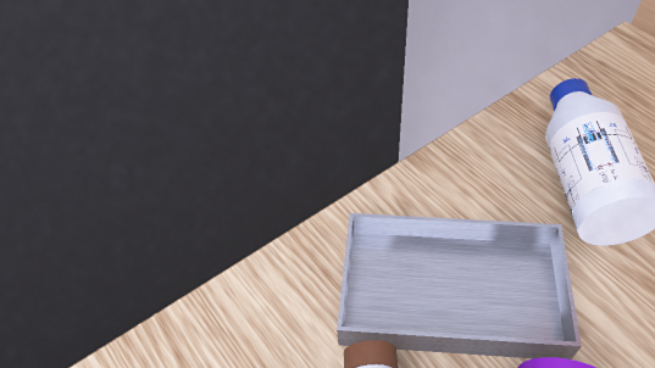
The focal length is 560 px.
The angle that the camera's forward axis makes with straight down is 39°.
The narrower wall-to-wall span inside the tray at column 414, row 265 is 0.082 m.
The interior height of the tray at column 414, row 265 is 0.020 m.
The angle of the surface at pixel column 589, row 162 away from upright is 50°.
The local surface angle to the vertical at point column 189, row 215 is 0°.
